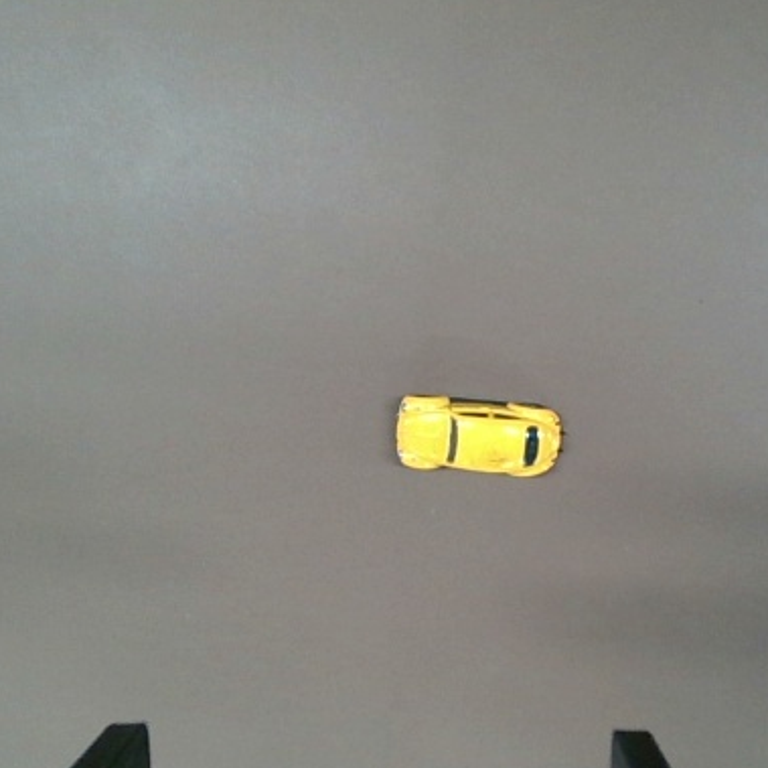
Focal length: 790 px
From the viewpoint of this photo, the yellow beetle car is 497 millimetres away.
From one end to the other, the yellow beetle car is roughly 106 millimetres.
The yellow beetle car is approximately 47 millimetres in width.
